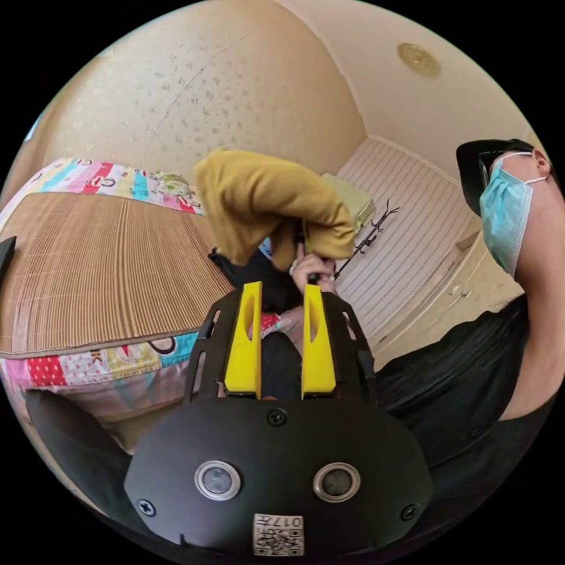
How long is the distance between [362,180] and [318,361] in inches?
115.36

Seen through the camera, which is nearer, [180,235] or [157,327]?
[157,327]

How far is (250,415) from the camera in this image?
0.150ft

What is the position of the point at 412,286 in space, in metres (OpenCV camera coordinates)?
(1.785, -0.037, 1.937)

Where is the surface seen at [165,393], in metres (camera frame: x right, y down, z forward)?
(-0.294, 0.254, 0.293)

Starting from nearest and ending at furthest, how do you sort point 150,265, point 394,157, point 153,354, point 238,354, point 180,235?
point 238,354, point 153,354, point 150,265, point 180,235, point 394,157

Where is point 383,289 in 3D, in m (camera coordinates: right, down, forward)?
(1.425, 0.005, 2.186)

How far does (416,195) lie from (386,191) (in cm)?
46.0

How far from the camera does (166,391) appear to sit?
29.7 centimetres

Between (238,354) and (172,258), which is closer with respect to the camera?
(238,354)

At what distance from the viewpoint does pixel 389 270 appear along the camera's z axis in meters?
2.103

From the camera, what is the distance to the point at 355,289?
242.5cm

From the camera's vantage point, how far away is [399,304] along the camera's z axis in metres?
2.067

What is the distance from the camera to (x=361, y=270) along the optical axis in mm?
2340

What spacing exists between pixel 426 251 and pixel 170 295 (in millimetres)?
2697

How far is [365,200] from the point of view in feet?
6.201

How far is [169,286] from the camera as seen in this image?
1.333 ft

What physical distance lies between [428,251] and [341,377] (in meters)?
2.632

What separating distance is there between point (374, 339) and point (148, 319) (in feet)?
9.020

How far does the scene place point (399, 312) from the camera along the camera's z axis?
81.54 inches

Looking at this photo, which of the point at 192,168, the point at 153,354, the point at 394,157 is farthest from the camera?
the point at 394,157

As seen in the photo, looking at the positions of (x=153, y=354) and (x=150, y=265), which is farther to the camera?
(x=150, y=265)

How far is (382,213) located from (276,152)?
1.669 meters
